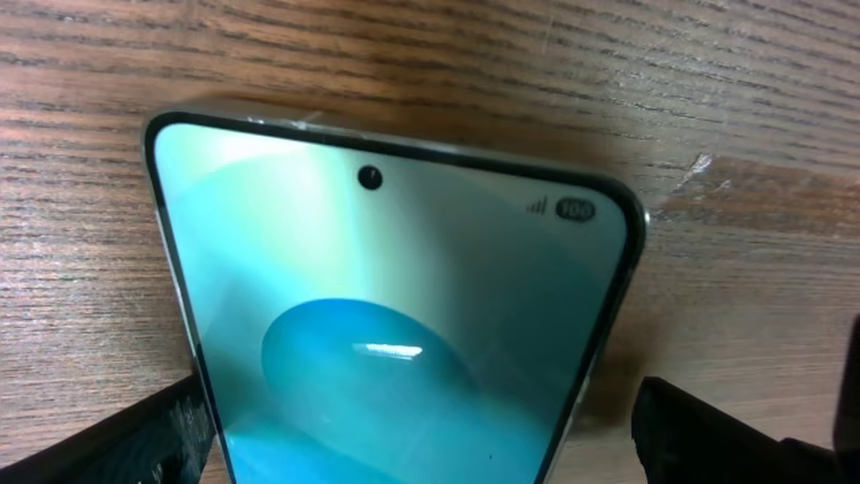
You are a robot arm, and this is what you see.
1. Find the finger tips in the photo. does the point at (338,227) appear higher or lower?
higher
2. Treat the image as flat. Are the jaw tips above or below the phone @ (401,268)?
below
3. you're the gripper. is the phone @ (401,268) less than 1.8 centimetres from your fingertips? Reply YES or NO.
NO
